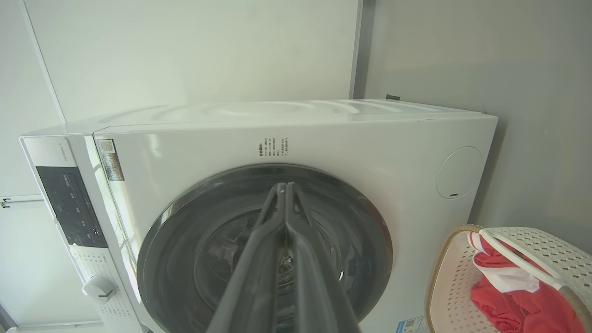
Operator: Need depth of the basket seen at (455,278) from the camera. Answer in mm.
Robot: The depth is 463 millimeters.
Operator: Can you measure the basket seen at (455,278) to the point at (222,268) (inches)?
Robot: Estimated: 19.2 inches.
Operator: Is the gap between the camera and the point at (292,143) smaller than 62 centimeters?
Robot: yep
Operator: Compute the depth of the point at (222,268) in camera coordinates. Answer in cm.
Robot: About 49.6 centimeters.
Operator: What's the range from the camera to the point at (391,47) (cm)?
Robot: About 81.2 centimeters from the camera.
